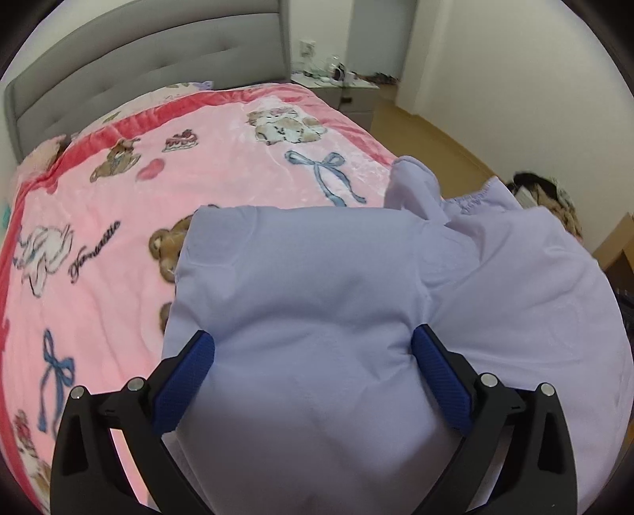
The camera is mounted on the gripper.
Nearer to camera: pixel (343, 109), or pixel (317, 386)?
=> Pixel (317, 386), by the look of it.
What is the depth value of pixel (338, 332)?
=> It's 4.5 inches away.
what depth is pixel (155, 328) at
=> Around 10.4 inches.
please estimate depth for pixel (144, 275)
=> 12.0 inches.
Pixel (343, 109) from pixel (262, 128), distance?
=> It comes to 32.0 inches.
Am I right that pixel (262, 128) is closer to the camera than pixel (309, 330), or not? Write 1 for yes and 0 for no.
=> 0
